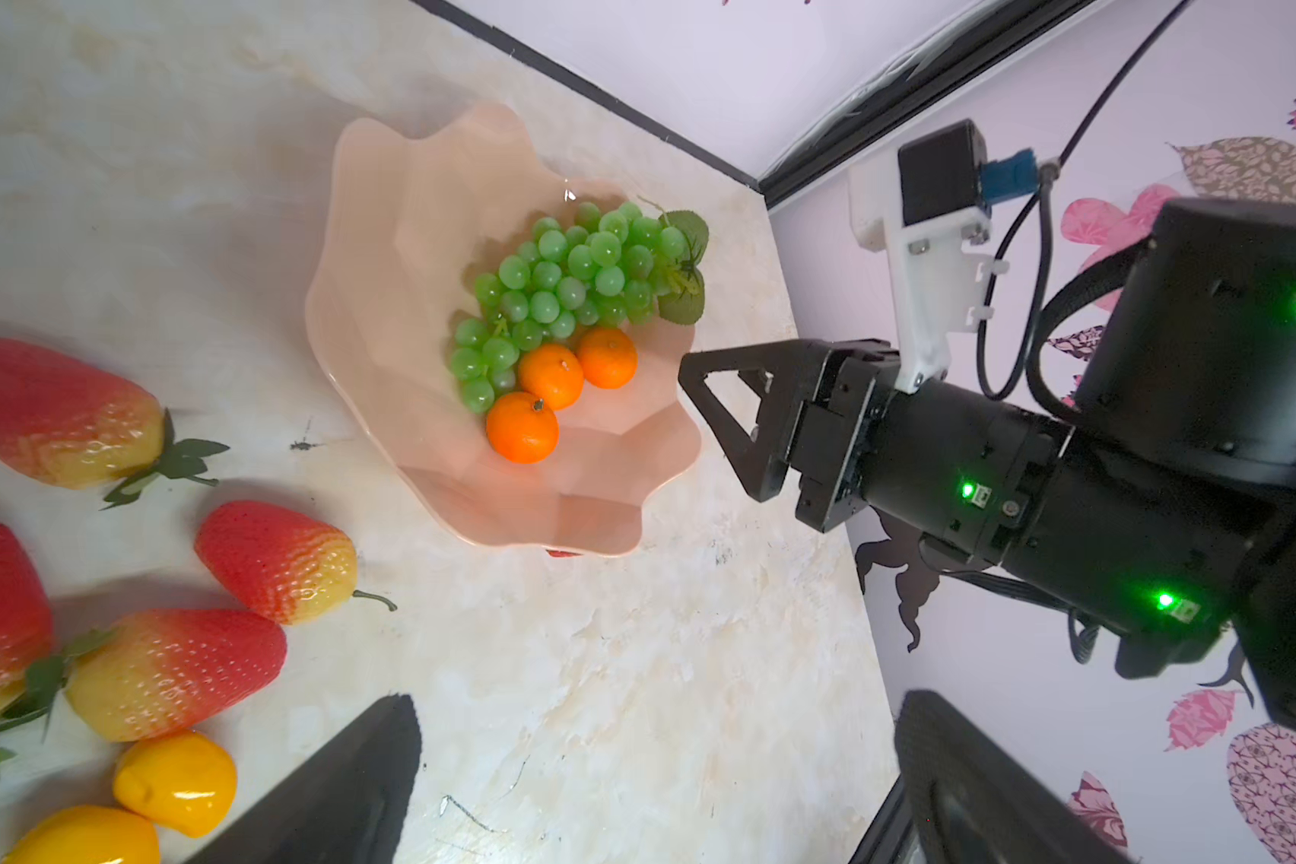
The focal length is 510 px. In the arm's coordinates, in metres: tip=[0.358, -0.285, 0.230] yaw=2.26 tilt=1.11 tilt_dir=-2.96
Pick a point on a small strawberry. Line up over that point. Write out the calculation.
Small strawberry: at (283, 559)
Going straight down, the gripper lands at: (326, 703)
Error right in the image ≈ -0.035 m
Error up in the image ≈ 0.050 m
Image right, in the arm's axes = (cos(yaw), sin(yaw)) = (cos(2.26), sin(2.26)) = (-0.636, 0.772)
Image up, in the arm's axes = (-sin(yaw), cos(yaw)) = (-0.772, -0.636)
Move = error right × image right + error up × image up = -0.035 × (-0.636, 0.772) + 0.050 × (-0.772, -0.636) = (-0.016, -0.059) m
Goal = tip + move = (0.358, -0.285) + (-0.016, -0.059) = (0.342, -0.344) m
Distance to move = √((-0.016)² + (-0.059)²) = 0.061 m
Lined up before moving (within 0.02 m)? 0.061 ≥ 0.02, so no
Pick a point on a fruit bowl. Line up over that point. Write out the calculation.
Fruit bowl: at (440, 201)
Going straight down, the gripper lands at: (326, 703)
Error right in the image ≈ -0.007 m (as if seen from straight overhead; perspective puts the point's pixel right of the landing spot)
Error up in the image ≈ 0.254 m
Image right, in the arm's axes = (cos(yaw), sin(yaw)) = (cos(2.26), sin(2.26)) = (-0.636, 0.772)
Image up, in the arm's axes = (-sin(yaw), cos(yaw)) = (-0.772, -0.636)
Move = error right × image right + error up × image up = -0.007 × (-0.636, 0.772) + 0.254 × (-0.772, -0.636) = (-0.192, -0.167) m
Goal = tip + move = (0.358, -0.285) + (-0.192, -0.167) = (0.166, -0.452) m
Distance to move = √((-0.192)² + (-0.167)²) = 0.254 m
Lined up before moving (within 0.02 m)? 0.254 ≥ 0.02, so no
